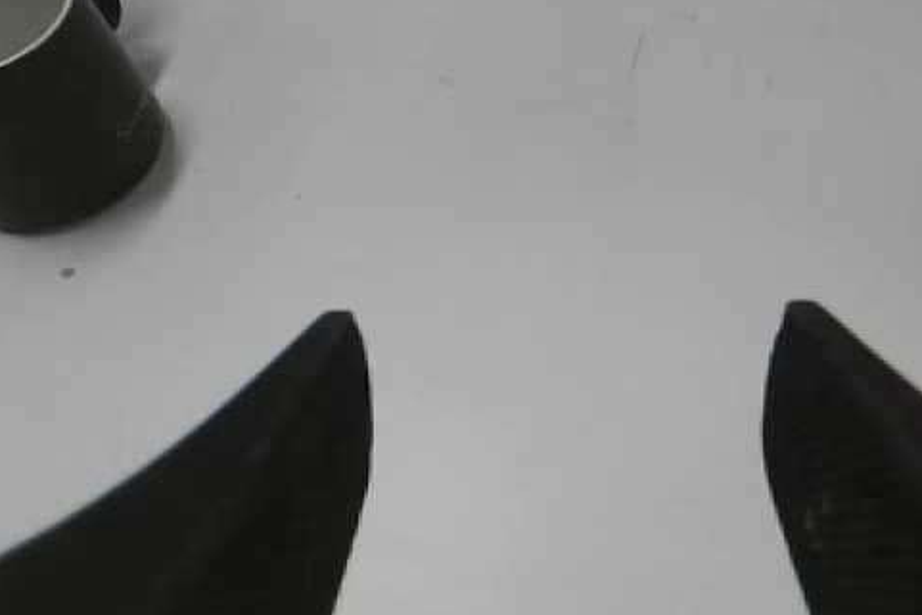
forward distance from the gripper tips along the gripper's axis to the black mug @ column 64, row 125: 25.9 cm.
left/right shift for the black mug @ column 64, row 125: Left 19.7 cm.
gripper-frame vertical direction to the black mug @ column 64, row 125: Down.
